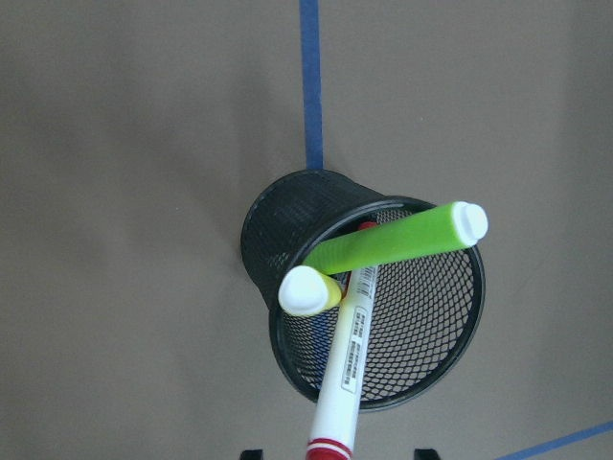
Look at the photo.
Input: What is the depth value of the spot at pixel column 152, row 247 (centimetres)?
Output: Approximately 23.4cm.
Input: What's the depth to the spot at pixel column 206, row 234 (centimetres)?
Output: It's roughly 24.1cm from the lens.
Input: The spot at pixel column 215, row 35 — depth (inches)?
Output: Estimated at 8.5in.
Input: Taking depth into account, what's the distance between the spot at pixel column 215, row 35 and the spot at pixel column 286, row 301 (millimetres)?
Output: Estimated: 142mm.
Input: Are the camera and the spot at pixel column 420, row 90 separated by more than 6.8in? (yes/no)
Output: yes
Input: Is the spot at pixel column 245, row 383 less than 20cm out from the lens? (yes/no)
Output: no
